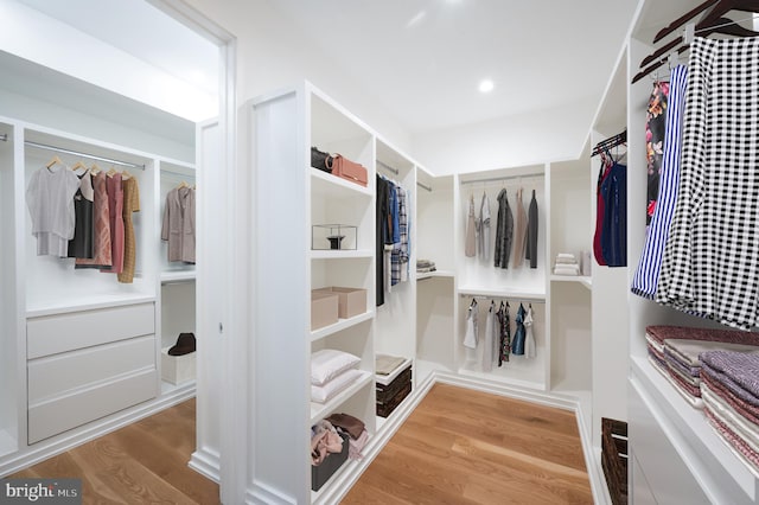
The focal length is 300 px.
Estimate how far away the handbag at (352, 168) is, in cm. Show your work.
Edges: (332, 162), (368, 176)
Actual size ≈ 21.4 cm
Apparent size = √((368 − 332)² + (176 − 162)²) = 39 px
Depth = focal length × actual size / apparent size = 300 × 21.4 / 39 = 164.6 cm
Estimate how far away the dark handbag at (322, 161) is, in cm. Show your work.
Edges: (311, 147), (331, 172)
Actual size ≈ 16.2 cm
Apparent size = √((331 − 311)² + (172 − 147)²) = 32 px
Depth = focal length × actual size / apparent size = 300 × 16.2 / 32 = 151.9 cm
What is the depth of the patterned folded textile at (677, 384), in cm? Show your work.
Edges: (647, 356), (703, 407)
Actual size ≈ 19.8 cm
Apparent size = √((703 − 647)² + (407 − 356)²) = 76 px
Depth = focal length × actual size / apparent size = 300 × 19.8 / 76 = 78.2 cm
